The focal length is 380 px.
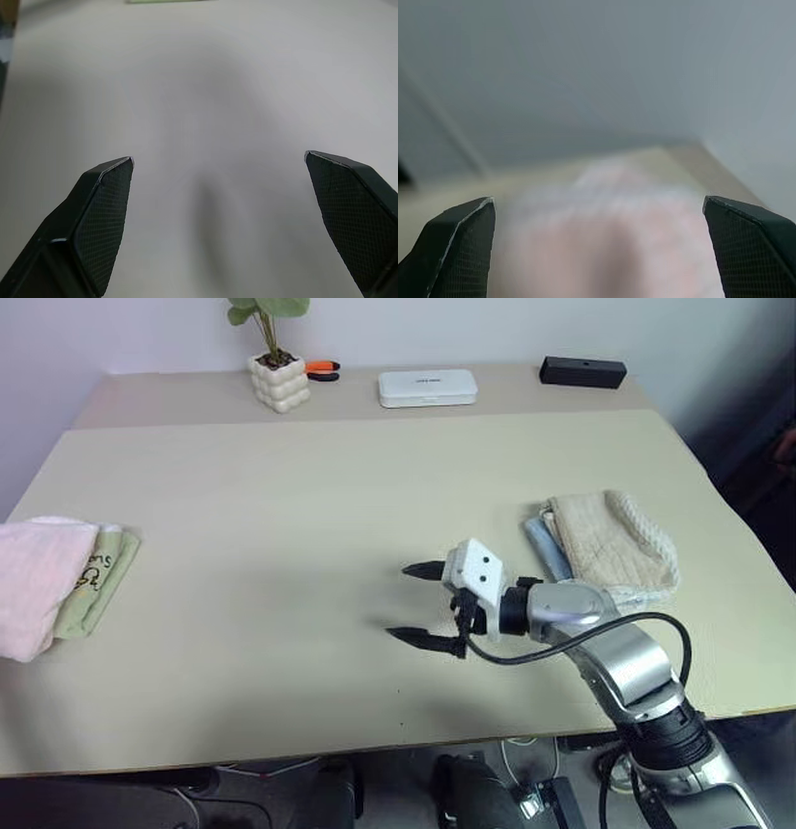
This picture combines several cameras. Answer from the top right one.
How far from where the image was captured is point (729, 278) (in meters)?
0.09

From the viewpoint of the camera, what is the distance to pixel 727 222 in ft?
0.30

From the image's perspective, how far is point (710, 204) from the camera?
0.344ft

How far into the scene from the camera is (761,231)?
3.03 inches

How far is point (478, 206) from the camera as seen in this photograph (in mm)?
89

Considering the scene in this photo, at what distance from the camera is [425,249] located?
0.07 metres

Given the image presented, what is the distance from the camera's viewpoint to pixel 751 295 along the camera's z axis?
0.08 meters

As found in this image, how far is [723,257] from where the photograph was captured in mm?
94

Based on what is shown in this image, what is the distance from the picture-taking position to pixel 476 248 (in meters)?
0.08
